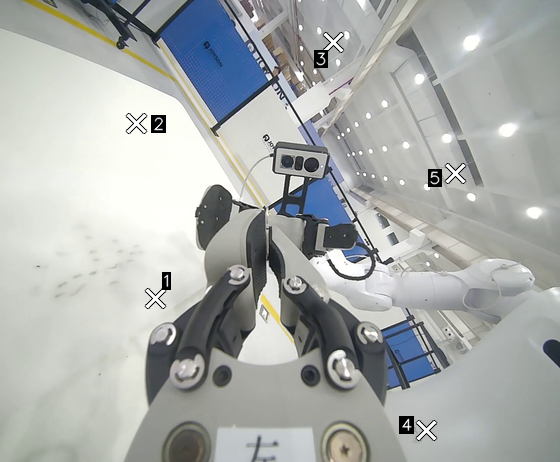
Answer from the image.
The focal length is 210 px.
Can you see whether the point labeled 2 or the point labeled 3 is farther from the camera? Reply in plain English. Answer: The point labeled 3 is deeper.
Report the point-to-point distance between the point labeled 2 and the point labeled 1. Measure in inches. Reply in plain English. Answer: Approximately 13.2 in.
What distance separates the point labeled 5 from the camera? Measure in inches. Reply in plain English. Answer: Close to 173.8 in.
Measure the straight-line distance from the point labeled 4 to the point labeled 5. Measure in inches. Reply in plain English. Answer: That's roughly 230.8 in.
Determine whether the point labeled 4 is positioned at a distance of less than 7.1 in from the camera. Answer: no
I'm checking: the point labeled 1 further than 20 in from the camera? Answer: no
